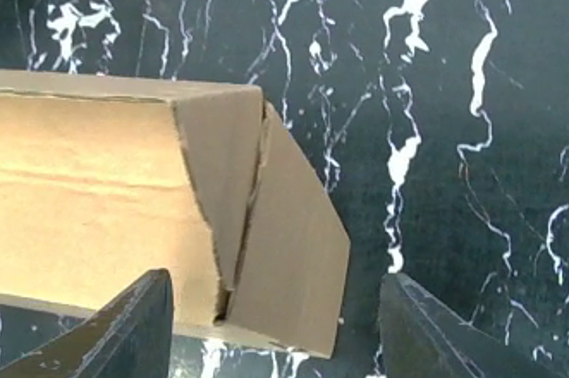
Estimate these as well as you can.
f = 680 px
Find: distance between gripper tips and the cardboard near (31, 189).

75 mm.

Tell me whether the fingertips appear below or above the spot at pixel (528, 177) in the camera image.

Below.

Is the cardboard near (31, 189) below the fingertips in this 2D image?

No.

